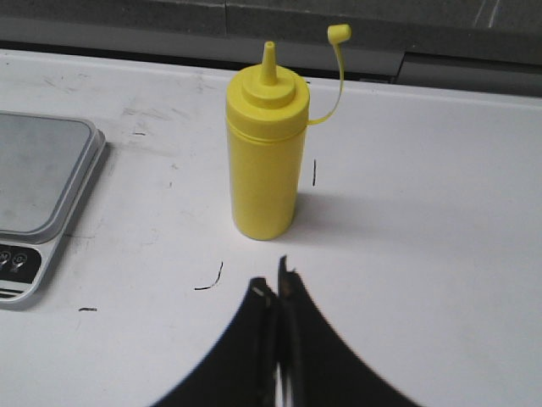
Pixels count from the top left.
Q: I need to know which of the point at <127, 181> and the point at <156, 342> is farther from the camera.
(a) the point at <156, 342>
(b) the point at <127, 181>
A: (b) the point at <127, 181>
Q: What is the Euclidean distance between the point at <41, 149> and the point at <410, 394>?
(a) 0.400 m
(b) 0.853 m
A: (a) 0.400 m
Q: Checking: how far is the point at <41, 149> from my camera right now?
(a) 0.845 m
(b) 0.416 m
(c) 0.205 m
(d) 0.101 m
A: (b) 0.416 m
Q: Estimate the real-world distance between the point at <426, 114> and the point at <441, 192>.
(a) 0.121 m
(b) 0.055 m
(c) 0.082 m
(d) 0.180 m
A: (a) 0.121 m
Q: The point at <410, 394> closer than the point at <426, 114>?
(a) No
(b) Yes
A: (b) Yes
